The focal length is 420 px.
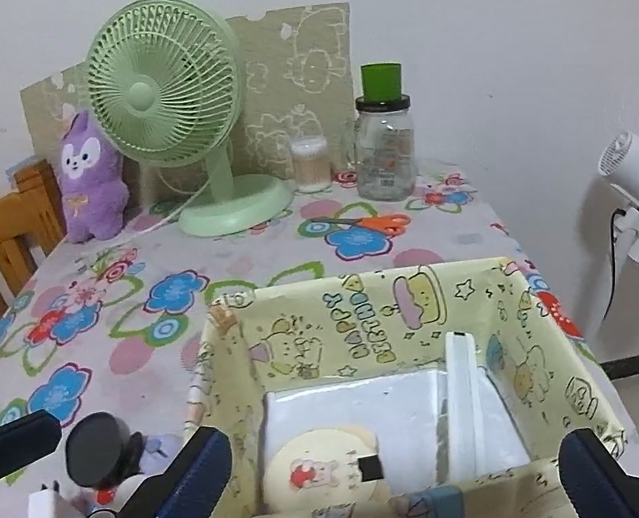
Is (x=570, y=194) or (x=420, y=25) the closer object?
(x=420, y=25)

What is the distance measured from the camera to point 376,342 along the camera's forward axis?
27.7cm

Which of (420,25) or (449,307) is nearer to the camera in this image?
(449,307)

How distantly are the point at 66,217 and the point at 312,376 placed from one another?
557 millimetres

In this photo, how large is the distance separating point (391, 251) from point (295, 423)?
0.24m

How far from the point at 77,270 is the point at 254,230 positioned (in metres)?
0.28

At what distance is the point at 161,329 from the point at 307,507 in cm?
25.6

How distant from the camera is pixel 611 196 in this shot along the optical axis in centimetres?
70.4

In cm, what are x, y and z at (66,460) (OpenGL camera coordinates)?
(-20.5, -14.4, -26.0)

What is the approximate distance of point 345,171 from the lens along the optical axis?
0.69m

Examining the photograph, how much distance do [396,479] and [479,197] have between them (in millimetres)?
432

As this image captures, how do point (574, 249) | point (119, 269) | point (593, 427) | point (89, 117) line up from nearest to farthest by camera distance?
point (593, 427)
point (119, 269)
point (89, 117)
point (574, 249)

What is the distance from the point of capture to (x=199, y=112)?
0.44m

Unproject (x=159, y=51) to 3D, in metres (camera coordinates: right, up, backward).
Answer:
(-0.180, 0.225, -0.397)

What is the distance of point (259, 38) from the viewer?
0.59 metres

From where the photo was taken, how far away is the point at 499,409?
10.19 inches

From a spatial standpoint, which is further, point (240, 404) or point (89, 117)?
point (89, 117)

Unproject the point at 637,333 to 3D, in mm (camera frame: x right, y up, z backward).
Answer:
(897, -189, -940)

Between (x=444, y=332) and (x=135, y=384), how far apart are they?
0.27m

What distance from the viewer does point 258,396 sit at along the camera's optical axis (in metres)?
0.28

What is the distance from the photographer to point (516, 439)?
234 mm

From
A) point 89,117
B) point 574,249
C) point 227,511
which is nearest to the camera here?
point 227,511

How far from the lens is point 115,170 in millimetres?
620
